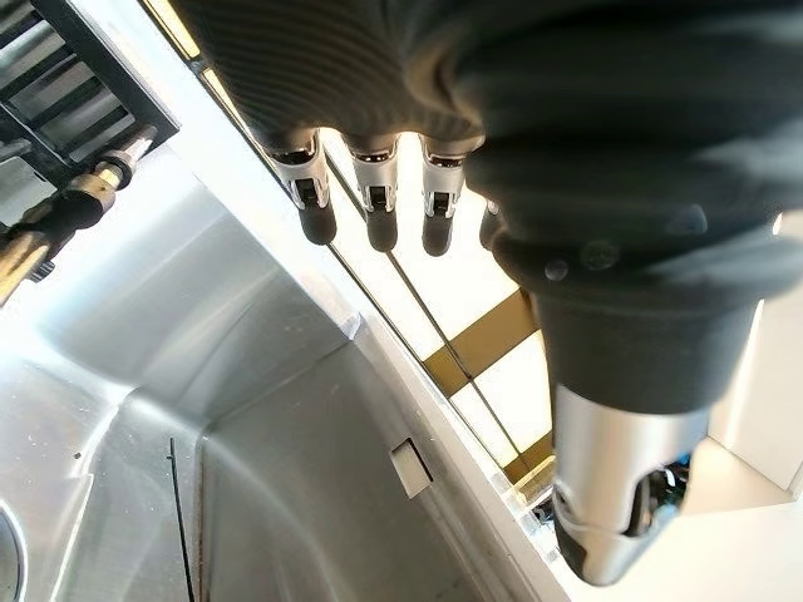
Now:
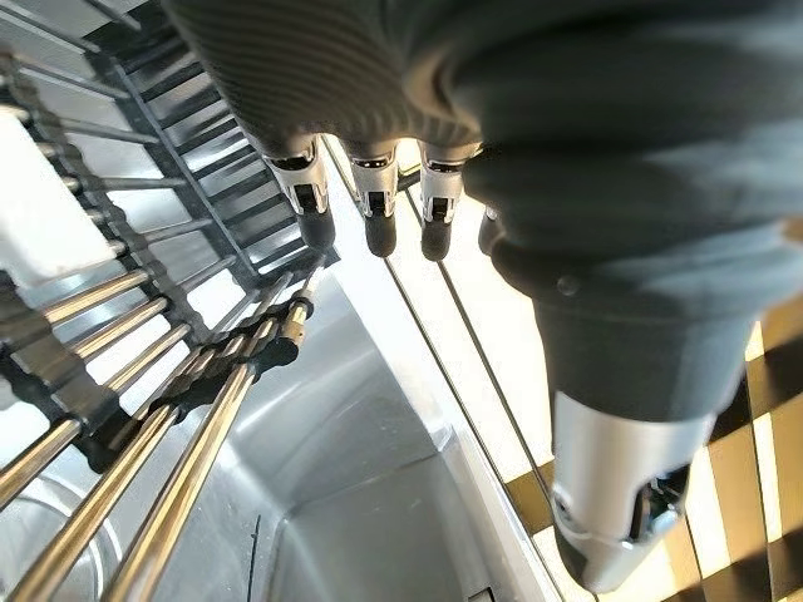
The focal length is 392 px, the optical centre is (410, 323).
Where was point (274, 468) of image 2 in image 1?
[177, 391]
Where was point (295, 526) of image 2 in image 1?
[216, 439]
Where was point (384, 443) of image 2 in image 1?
[293, 342]
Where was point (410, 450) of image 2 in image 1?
[321, 345]
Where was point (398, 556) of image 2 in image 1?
[325, 437]
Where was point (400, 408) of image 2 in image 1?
[302, 304]
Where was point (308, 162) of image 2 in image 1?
on the gripper
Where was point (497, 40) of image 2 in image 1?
on the gripper
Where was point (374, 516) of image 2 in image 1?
[296, 410]
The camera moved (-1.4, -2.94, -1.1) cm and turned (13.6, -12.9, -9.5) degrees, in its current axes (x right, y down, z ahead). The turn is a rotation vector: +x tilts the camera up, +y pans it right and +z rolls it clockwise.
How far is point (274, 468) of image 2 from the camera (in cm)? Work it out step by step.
Match in image 1: (177, 391)
Lens distortion: small
Without the rotation = (177, 391) rotated by (-13.6, 12.9, 9.5) degrees = (260, 448)
Disparity in y = 448 - 468 = -20 px
Pixels from centre = 448 - 323 = 125 px
Depth = (focal length * move down - pixels from centre * move ahead) / disparity = (392 * (-2.94) - 125 * (-1.1)) / (-20) = (-1152.48 - (-137.5)) / (-20) = -1014.98 / (-20) = 50.7 cm
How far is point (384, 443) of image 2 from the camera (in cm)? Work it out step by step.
Match in image 1: (293, 342)
Lens distortion: small
Without the rotation = (293, 342) rotated by (-13.6, 12.9, 9.5) degrees = (373, 423)
Disparity in y = 423 - 443 = -20 px
Pixels from centre = 423 - 323 = 100 px
Depth = (focal length * move down - pixels from centre * move ahead) / disparity = (392 * (-2.94) - 100 * (-1.1)) / (-20) = (-1152.48 - (-110)) / (-20) = -1042.48 / (-20) = 52.1 cm
